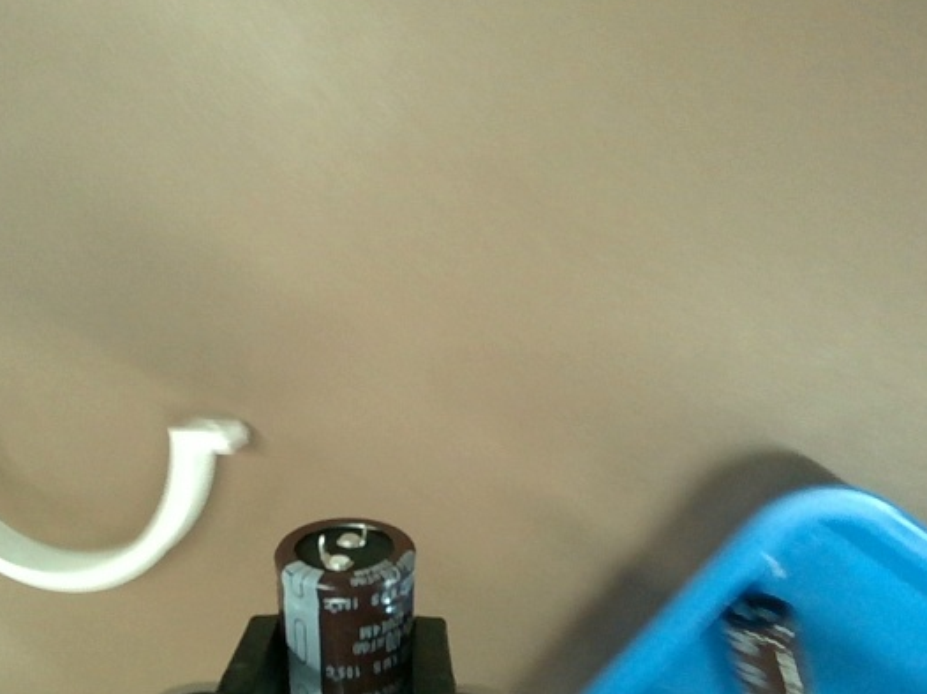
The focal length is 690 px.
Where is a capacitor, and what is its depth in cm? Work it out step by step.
Location: (344, 571)
Edges: (286, 641), (409, 641)
Size in pixels = 409 - 286 = 123 px
Real size: about 2.6 cm
Distance from the camera = focal length * real size / size in pixels = 690 * 2.6 / 123 = 14.6 cm
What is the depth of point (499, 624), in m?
0.345
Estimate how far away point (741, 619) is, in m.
0.307
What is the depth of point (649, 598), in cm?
33.0
